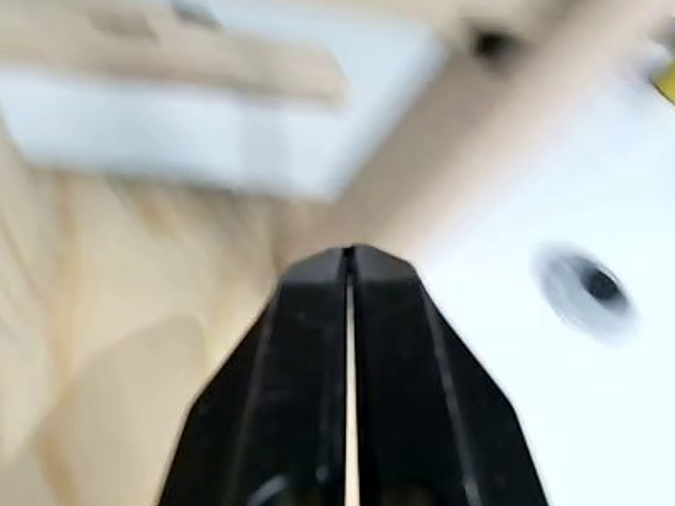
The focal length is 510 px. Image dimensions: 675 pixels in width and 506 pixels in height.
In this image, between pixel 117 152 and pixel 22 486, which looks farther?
pixel 117 152

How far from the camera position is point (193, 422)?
0.211 ft

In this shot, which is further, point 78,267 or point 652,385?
point 652,385

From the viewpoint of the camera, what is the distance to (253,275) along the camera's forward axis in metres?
0.195

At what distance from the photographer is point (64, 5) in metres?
0.229

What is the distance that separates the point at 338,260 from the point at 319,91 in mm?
209

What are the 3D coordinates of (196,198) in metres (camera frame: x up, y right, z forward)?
(0.022, -0.057, 0.206)

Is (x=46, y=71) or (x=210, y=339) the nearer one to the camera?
(x=210, y=339)

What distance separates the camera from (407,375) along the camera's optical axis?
0.220 ft

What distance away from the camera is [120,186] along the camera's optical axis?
0.642ft

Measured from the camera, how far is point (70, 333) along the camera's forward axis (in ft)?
0.522

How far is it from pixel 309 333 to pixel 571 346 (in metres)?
0.200

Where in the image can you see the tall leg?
[596,34]

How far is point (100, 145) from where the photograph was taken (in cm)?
20.4

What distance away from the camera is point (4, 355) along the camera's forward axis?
0.149m

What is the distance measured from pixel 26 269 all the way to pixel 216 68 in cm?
14.2

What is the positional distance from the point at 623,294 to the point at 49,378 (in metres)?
0.264

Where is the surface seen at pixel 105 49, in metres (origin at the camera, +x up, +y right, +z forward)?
(0.091, -0.104, 0.227)
